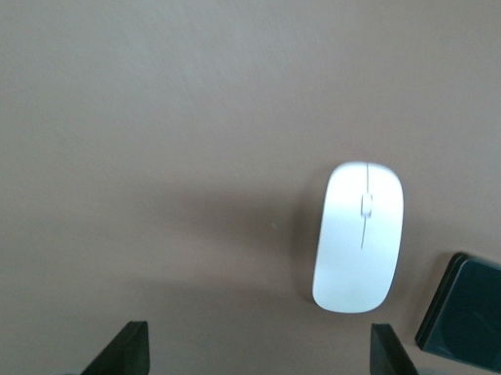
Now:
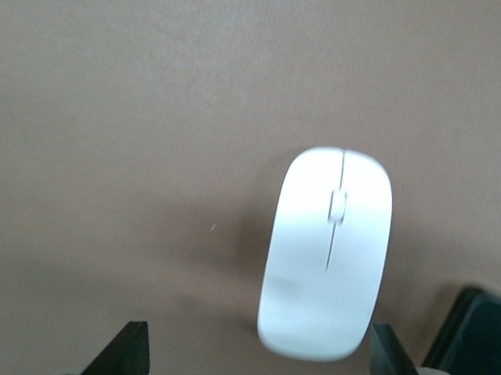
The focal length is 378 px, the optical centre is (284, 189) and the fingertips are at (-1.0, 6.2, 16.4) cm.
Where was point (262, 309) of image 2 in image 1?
[315, 282]
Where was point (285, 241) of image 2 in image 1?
[330, 232]
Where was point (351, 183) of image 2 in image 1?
[375, 187]
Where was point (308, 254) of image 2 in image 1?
[347, 240]
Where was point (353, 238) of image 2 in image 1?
[379, 227]
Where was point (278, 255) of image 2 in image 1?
[326, 242]
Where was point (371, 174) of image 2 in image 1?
[387, 180]
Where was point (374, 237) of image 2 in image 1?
[392, 225]
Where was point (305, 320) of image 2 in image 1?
[347, 286]
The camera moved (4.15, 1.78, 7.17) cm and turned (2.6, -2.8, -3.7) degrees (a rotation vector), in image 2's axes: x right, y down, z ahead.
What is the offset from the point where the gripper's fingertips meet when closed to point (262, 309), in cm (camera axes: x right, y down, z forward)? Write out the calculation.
Match in image 1: (315, 282)
Lens distortion: small
Corrected for the turn = (315, 282) rotated by (-2.6, 2.8, 3.7) degrees = (327, 303)
Disparity in x = 327 - 262 = 65 px
Pixels from centre = 327 - 284 = 43 px
Depth = (focal length × move right - pixels from centre × move ahead) / disparity = (378 × 4.15 - 43 × 7.17) / 65 = (1568.7 - 308.31) / 65 = 1260.39 / 65 = 19.4 cm
Right of the camera = (x - centre x) × depth / focal length = (262 - 284) × 19.4 / 378 = -1.1 cm
Down from the camera = (y - centre y) × depth / focal length = (309 - 189) × 19.4 / 378 = 6.2 cm
Offset = (right, down, depth) - fingertips = (-1.1, 6.2, 19.4) - (-1.0, 6.2, 16.4) = (-0.1, 0.0, 3.0) cm
Would the fingertips close on that exact spot? no
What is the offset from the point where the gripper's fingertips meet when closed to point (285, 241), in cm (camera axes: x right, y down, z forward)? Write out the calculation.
Match in image 1: (330, 232)
Lens distortion: small
Corrected for the turn = (330, 232) rotated by (-2.6, 2.8, 3.7) degrees = (346, 253)
Disparity in x = 346 - 285 = 61 px
Pixels from centre = 346 - 284 = 62 px
Depth = (focal length × move right - pixels from centre × move ahead) / disparity = (378 × 4.15 - 62 × 7.17) / 61 = (1568.7 - 444.54) / 61 = 1124.16 / 61 = 18.4 cm
Right of the camera = (x - centre x) × depth / focal length = (285 - 284) × 18.4 / 378 = 0.0 cm
Down from the camera = (y - centre y) × depth / focal length = (241 - 189) × 18.4 / 378 = 2.5 cm
Offset = (right, down, depth) - fingertips = (0.0, 2.5, 18.4) - (-1.0, 6.2, 16.4) = (1.0, -3.7, 2.0) cm
Would the fingertips close on that exact spot? no
